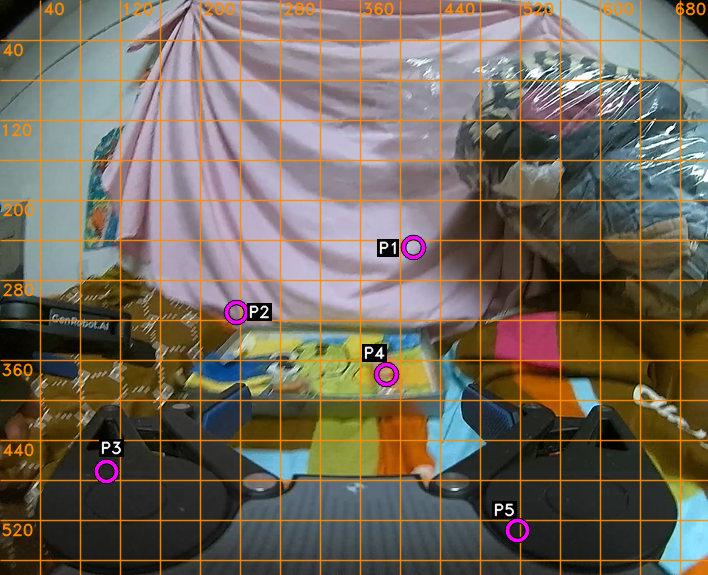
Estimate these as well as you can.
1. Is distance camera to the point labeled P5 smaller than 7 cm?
Yes
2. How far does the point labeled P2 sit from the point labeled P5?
Around 64.8 cm
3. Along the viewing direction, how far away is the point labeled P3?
Around 4.7 cm
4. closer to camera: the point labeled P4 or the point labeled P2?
The point labeled P4
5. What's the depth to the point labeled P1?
Around 61.3 cm
